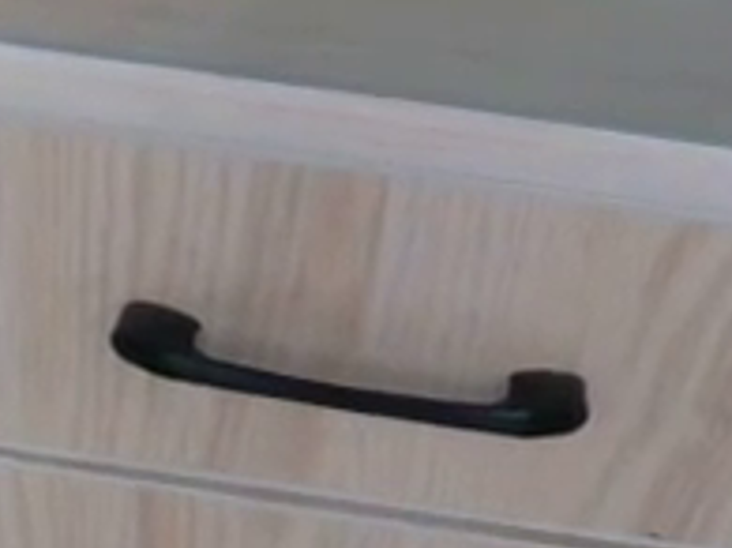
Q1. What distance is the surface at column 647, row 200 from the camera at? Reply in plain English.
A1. The distance between the camera and the surface at column 647, row 200 comes out to 0.275 m.

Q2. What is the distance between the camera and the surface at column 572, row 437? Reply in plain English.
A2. From the lens, the surface at column 572, row 437 is about 0.315 m away.

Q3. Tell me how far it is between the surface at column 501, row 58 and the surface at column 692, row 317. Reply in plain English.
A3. The segment joining the surface at column 501, row 58 and the surface at column 692, row 317 has a length of 0.076 m.

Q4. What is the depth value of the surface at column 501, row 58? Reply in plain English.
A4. Relative to the camera, the surface at column 501, row 58 sits at a depth of 0.298 m.

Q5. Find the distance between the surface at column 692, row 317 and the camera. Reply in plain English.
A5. The camera is separated from the surface at column 692, row 317 by 0.287 m.

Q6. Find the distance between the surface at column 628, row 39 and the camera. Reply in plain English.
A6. The z-distance from the camera to the surface at column 628, row 39 is 0.309 m.

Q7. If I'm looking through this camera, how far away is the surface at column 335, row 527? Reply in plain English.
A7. The surface at column 335, row 527 sits 0.350 m from the camera.

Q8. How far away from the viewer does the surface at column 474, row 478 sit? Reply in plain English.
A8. Looking through the camera, the surface at column 474, row 478 is about 0.329 m away.

